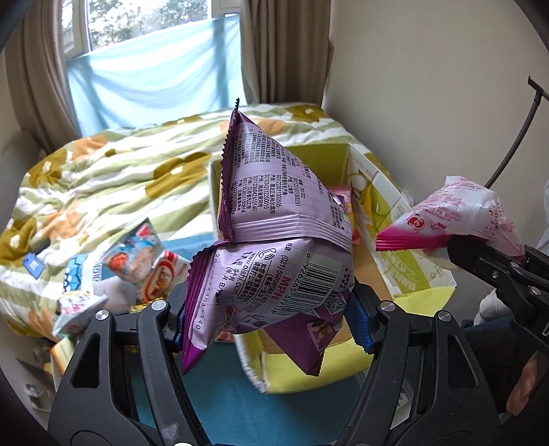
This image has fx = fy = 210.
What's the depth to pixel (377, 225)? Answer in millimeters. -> It's roughly 313 mm from the lens.
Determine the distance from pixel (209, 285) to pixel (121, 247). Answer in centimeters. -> approx 28.6 cm
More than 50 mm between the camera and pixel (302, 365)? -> Yes
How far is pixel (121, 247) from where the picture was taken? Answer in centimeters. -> Pixel (121, 247) sits about 26.0 cm away.
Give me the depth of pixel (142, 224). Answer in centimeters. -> Around 28.5 cm.
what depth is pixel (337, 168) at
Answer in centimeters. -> Approximately 36.3 cm.
